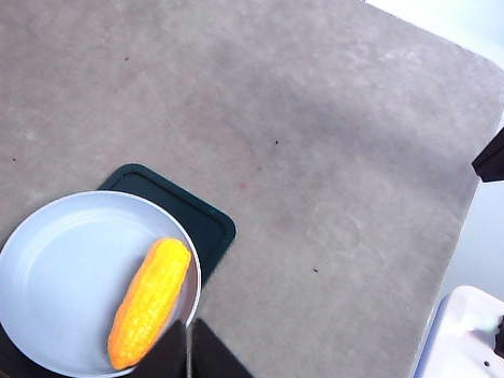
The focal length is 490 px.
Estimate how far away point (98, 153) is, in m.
0.614
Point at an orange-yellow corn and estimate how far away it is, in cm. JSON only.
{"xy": [144, 310], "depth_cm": 46.5}
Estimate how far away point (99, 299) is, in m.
0.506
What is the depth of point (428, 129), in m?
0.704
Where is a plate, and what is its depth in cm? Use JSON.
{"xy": [70, 260], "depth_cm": 52.5}
